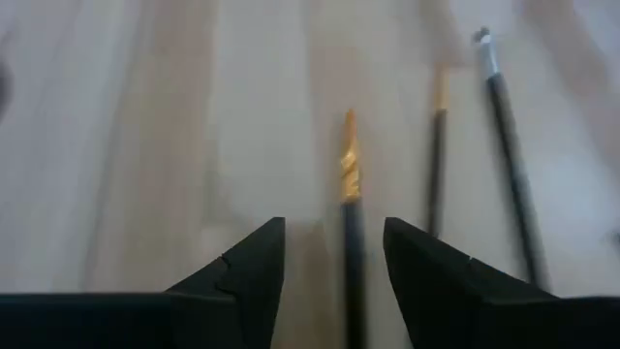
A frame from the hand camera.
Report fingertip-to-thin brush handle seen at (354,237) range. In millimeters, please.
8 mm
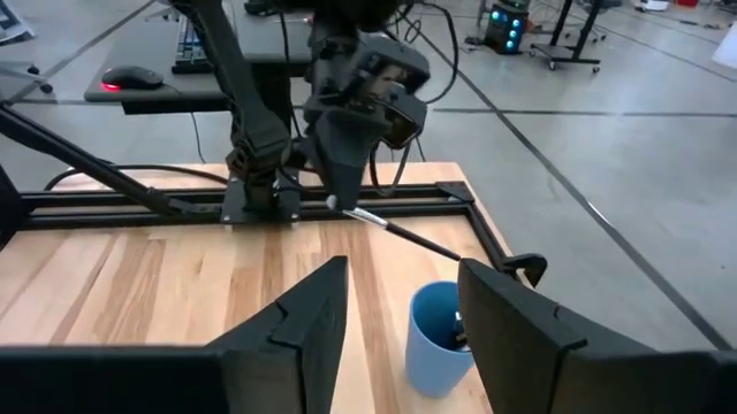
Report fingertip-to-blue cup range. In millimeters, please.
292 mm
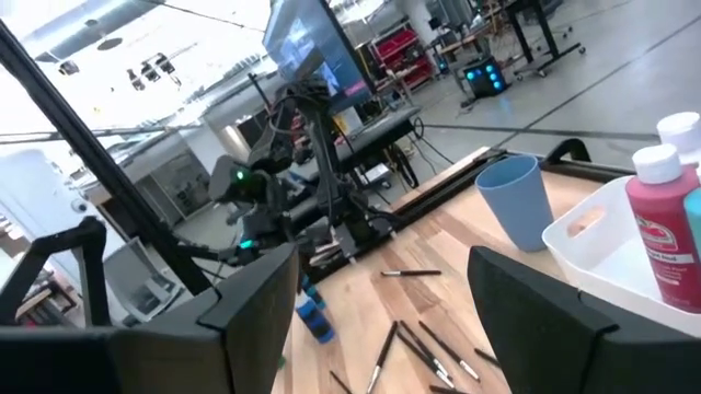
Report fingertip-to-white bottle seen at (677,126) range. In millimeters, please.
336 mm
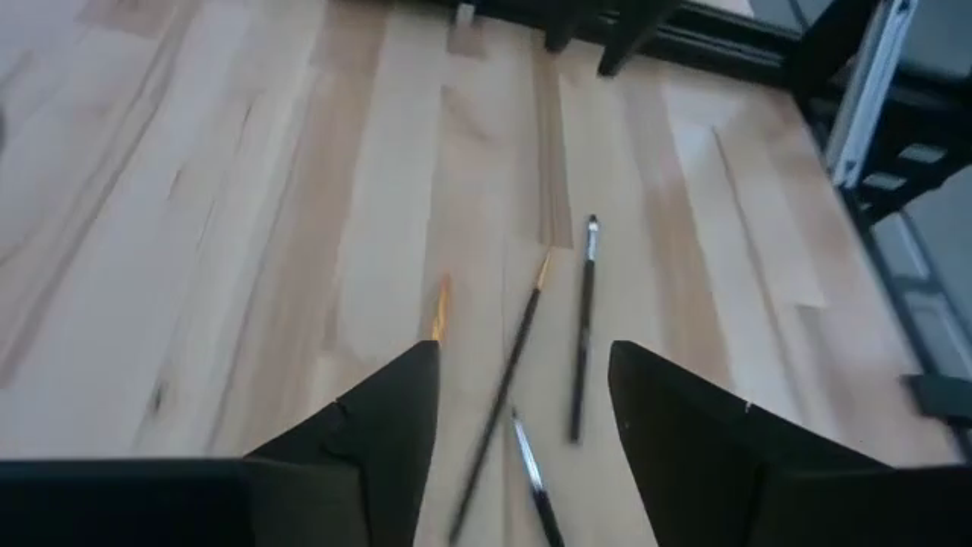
Report fingertip-to-thin paintbrush seen at (538,286) range. In millimeters, please.
163 mm
